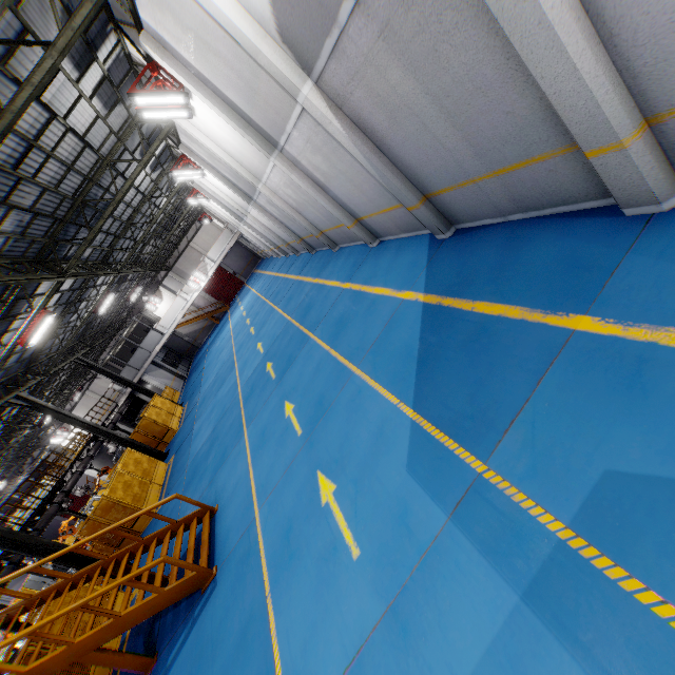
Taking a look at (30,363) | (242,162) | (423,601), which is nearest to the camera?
(423,601)

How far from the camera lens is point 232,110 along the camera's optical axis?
29.8 feet

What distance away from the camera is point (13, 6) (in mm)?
6348

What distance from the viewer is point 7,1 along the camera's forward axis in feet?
20.0

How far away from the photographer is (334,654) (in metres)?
4.09

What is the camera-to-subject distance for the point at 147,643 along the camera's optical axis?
830 cm

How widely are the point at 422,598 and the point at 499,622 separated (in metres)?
0.88

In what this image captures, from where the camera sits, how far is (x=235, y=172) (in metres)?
14.5

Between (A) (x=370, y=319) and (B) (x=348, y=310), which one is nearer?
(A) (x=370, y=319)

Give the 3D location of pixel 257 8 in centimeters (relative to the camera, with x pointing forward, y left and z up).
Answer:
(528, 125, 514)

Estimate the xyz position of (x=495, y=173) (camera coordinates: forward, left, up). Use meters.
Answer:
(5.31, -2.48, 2.58)

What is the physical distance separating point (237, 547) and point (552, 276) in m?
7.96

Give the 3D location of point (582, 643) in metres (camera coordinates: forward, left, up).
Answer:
(2.51, -1.83, -2.28)

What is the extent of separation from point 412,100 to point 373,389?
4.82m

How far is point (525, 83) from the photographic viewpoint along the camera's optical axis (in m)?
3.80

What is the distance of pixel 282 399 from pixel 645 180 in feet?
29.6

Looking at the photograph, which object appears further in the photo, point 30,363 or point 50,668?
point 30,363

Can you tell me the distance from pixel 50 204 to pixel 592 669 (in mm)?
16485

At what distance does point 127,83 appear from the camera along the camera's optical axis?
11.3 metres

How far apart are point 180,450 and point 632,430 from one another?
19096 mm

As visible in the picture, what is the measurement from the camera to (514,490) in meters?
3.50

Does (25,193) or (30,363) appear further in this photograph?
(30,363)

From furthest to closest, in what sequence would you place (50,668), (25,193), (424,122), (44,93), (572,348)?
(25,193), (44,93), (50,668), (424,122), (572,348)
